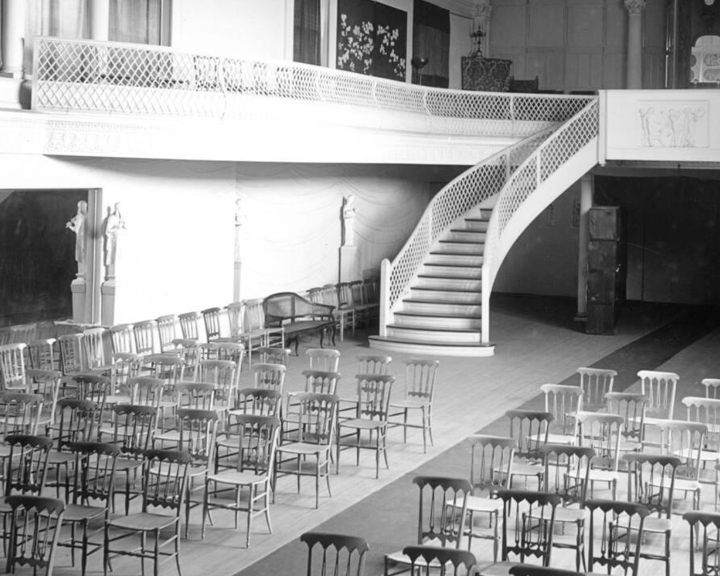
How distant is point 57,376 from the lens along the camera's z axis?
1464 cm

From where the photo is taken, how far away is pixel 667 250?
2823 cm

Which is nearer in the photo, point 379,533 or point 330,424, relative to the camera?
point 379,533

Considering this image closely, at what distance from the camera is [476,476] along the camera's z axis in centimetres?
1209

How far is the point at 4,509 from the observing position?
29.5ft

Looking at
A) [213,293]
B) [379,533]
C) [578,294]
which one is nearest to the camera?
[379,533]

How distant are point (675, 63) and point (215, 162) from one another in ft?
46.1

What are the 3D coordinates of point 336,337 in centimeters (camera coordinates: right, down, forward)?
(-40, 92, 2282)

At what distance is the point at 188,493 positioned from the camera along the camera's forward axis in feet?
34.1

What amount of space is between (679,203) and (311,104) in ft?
40.1

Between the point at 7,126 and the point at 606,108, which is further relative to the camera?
the point at 606,108

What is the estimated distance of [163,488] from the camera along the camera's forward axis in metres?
11.2

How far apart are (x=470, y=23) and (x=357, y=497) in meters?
20.5

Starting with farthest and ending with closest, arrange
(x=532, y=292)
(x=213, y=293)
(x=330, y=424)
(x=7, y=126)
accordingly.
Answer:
(x=532, y=292) → (x=213, y=293) → (x=7, y=126) → (x=330, y=424)

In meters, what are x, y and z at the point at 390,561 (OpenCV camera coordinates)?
(0.24, 2.00, 8.96)

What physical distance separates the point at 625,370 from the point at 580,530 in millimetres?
10655

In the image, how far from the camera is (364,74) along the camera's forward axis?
23946mm

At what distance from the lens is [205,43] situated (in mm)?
19988

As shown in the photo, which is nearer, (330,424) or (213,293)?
(330,424)

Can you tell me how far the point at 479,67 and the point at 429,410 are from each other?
1356cm

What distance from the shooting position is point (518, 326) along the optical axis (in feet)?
79.6

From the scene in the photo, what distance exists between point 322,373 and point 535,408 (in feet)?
12.9

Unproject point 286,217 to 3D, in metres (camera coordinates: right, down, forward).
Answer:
(-1.33, -1.33, 22.61)
